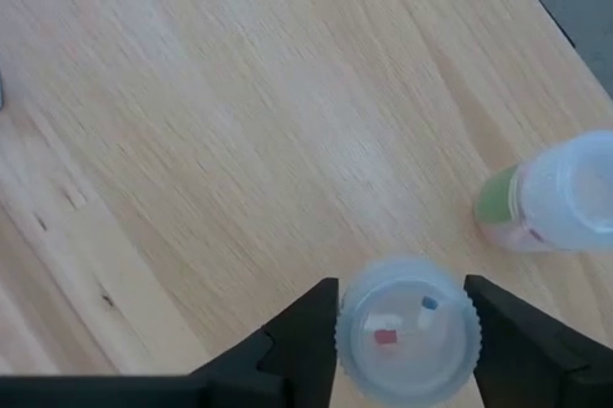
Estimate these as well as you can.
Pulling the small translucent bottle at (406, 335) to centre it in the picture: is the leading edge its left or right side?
left
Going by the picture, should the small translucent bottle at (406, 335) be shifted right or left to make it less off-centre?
left
